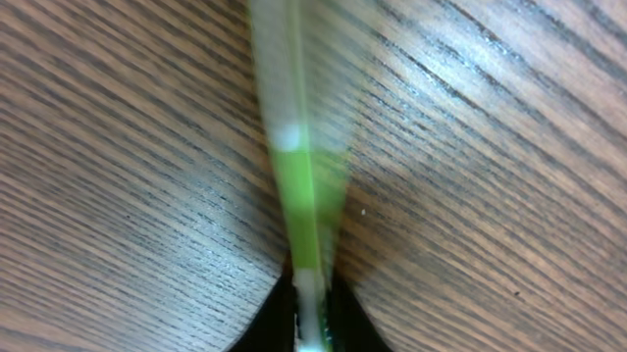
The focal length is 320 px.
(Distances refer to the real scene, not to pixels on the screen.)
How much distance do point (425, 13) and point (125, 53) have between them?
0.066 metres

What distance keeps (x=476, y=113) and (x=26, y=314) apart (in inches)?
5.75

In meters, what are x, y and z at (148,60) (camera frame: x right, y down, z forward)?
(-0.037, -0.026, 0.071)

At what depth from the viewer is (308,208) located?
0.275 feet

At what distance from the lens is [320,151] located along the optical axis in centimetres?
7.8

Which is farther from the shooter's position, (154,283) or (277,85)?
(154,283)

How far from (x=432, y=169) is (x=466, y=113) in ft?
0.050

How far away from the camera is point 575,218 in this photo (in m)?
0.083

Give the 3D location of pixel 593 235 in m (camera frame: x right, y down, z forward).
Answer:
(0.076, 0.016, 0.085)

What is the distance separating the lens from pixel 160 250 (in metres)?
0.091

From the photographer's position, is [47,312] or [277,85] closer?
[277,85]

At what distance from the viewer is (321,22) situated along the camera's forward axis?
6.7cm

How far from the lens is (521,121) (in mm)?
74

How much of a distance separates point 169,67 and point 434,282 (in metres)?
0.090

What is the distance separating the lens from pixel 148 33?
69 millimetres

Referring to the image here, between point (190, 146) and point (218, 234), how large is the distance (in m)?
0.026

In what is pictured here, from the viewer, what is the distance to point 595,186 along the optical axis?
0.262ft

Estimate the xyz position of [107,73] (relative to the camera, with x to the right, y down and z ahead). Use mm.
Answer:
(-47, -24, 73)

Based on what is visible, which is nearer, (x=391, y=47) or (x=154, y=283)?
(x=391, y=47)

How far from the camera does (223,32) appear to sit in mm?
69

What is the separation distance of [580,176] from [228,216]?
91 mm
